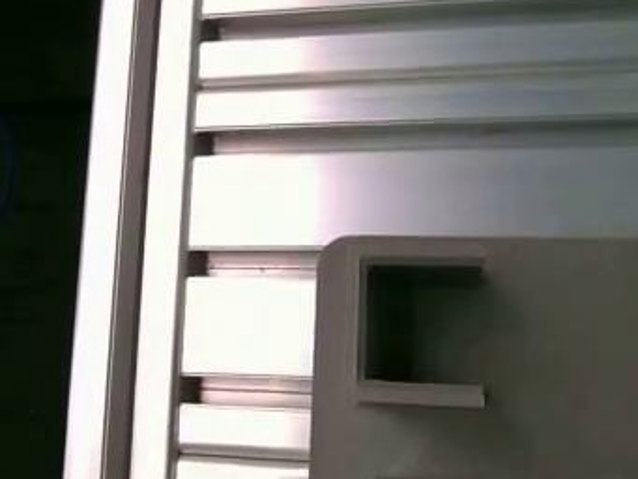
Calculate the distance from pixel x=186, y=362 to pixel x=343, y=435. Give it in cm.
5.5 cm.

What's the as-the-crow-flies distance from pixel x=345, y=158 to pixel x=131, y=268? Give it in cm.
7.0 cm.

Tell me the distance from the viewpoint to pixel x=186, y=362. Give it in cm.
21.1 cm.

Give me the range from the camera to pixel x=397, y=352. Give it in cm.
18.2 cm.

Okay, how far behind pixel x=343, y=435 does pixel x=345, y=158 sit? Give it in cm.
3.4 cm.

